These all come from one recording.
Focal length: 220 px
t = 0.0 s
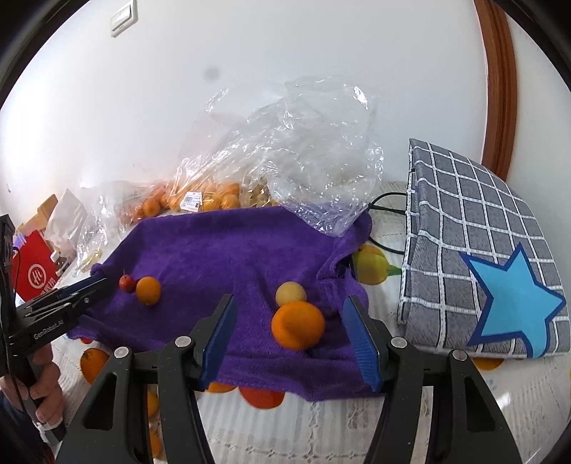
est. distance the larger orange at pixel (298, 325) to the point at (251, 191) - 253 millimeters
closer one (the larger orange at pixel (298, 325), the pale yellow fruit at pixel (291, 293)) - the larger orange
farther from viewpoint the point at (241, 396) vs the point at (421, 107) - the point at (421, 107)
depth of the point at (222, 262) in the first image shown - 256 millimeters
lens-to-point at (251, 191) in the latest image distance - 349 millimeters
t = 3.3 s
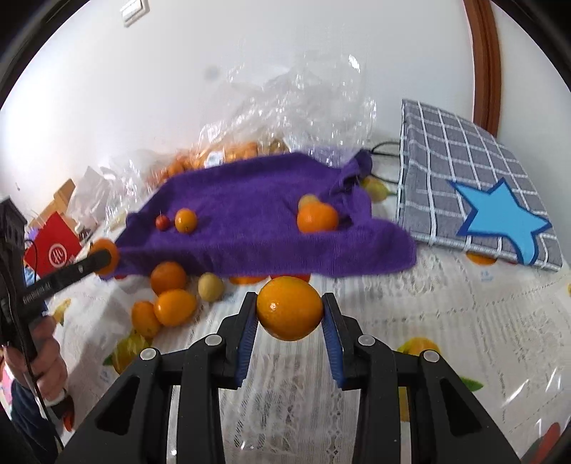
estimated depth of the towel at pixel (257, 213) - 268 millimeters
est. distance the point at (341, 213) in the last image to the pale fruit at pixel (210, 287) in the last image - 156 millimeters
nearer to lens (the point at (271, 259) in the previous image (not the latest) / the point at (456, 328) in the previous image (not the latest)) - the point at (456, 328) in the previous image (not the latest)
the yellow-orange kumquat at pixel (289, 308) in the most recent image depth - 99 millimeters
